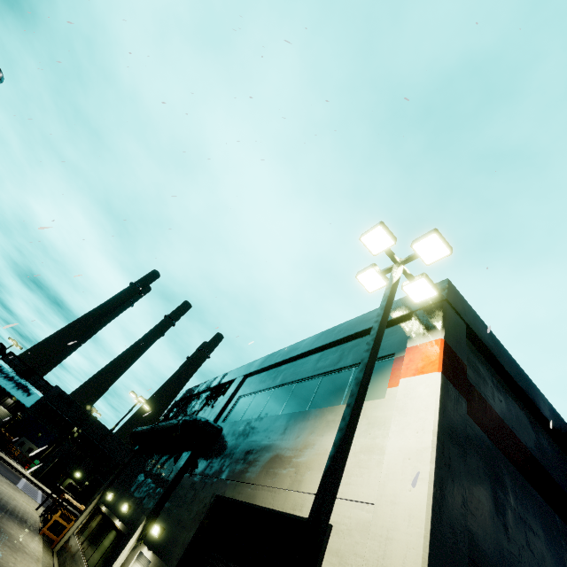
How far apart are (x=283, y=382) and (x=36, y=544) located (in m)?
15.7

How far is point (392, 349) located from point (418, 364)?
153 cm

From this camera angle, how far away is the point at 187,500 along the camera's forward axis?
984cm

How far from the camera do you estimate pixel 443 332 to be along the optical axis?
677 cm

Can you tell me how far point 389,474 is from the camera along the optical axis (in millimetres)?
4953

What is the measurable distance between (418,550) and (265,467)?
16.8ft

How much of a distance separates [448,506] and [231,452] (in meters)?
7.76

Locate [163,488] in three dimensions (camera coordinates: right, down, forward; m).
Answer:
(-4.88, 8.33, 11.52)

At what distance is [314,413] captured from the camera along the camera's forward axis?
27.3ft

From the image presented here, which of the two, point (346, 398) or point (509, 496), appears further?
point (346, 398)

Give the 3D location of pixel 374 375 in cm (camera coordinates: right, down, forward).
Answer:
(254, 256, 793)

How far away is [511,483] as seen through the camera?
615cm

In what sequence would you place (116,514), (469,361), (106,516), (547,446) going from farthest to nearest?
(106,516) > (116,514) > (547,446) > (469,361)

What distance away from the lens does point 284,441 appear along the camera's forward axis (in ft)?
27.3

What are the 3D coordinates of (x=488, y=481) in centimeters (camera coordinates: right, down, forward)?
(409, 395, 566)

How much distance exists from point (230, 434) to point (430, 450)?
28.5ft

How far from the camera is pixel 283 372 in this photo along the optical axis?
12.4m

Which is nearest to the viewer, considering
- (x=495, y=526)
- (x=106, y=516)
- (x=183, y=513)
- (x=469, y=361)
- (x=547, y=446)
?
(x=495, y=526)

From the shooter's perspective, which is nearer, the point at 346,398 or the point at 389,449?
the point at 389,449

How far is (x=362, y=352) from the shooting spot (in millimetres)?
9016

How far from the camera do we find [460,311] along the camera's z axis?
777 cm

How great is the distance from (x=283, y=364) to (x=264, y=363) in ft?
5.32
